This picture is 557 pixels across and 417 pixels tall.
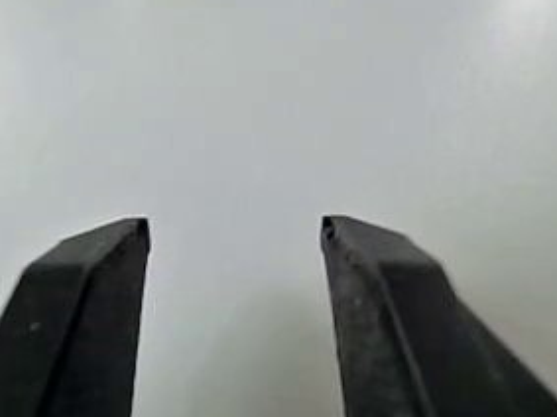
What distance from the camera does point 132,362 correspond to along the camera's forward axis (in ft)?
0.273

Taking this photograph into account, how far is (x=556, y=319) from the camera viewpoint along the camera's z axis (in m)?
0.129

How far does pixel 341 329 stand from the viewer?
8.4cm

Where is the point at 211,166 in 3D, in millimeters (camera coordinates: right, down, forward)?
(-19, -12, 171)

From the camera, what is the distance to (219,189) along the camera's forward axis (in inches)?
6.34

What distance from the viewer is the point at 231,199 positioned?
0.518ft

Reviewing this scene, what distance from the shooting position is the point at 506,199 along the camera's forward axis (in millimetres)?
161

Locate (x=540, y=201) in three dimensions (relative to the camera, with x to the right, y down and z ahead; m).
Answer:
(0.069, -0.002, 0.161)

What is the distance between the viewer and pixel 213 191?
0.525 ft

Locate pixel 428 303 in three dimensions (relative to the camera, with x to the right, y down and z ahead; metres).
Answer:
(0.017, 0.011, 0.068)

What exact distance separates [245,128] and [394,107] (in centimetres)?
5.1

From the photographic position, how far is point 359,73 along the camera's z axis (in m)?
0.216

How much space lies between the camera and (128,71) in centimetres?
21.5
